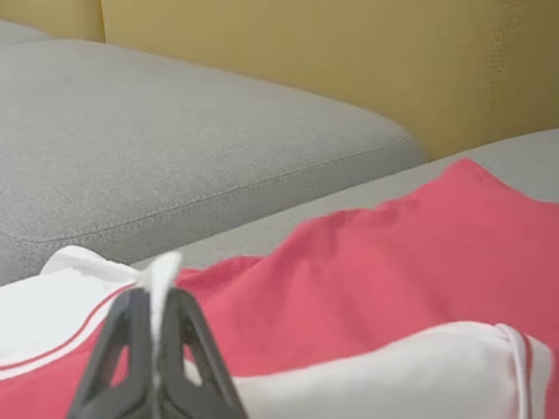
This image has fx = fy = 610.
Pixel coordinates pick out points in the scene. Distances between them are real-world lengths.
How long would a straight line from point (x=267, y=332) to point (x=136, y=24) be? about 123.5 cm
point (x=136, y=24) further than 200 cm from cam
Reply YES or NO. NO
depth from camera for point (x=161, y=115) about 73.7 cm
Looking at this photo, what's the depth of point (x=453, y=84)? about 80.7 cm
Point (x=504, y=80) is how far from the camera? about 78.7 cm
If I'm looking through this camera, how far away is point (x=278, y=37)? about 102.3 cm
